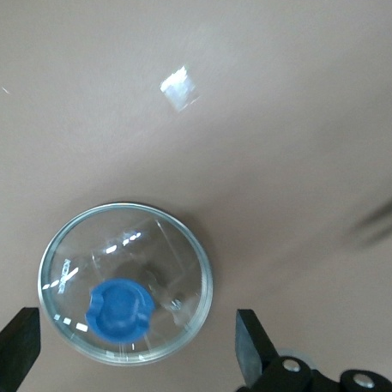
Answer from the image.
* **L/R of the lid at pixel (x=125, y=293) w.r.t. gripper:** left
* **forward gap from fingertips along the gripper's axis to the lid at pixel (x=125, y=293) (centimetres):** 10.9
